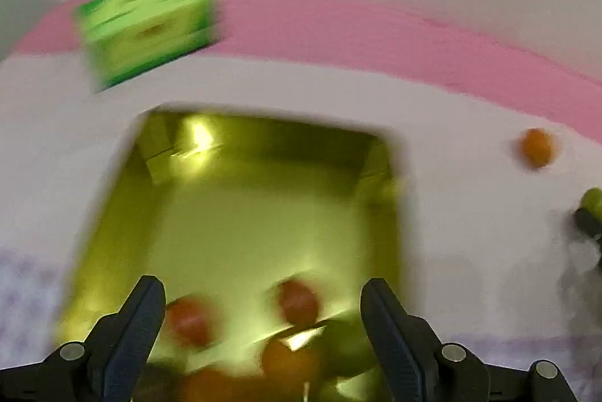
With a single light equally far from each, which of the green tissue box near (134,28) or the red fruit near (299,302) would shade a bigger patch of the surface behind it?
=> the green tissue box
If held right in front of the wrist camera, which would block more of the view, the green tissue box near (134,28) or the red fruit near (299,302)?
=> the green tissue box
